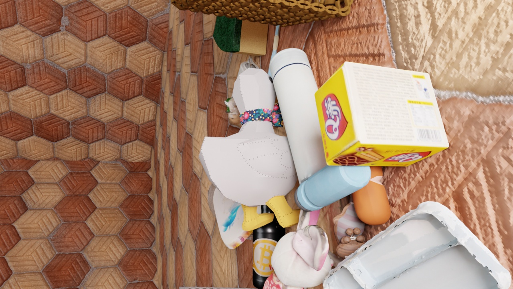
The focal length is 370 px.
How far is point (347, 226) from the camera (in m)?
0.44
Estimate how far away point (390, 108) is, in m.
0.34
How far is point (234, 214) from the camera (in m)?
0.88
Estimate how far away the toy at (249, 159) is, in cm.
59.5
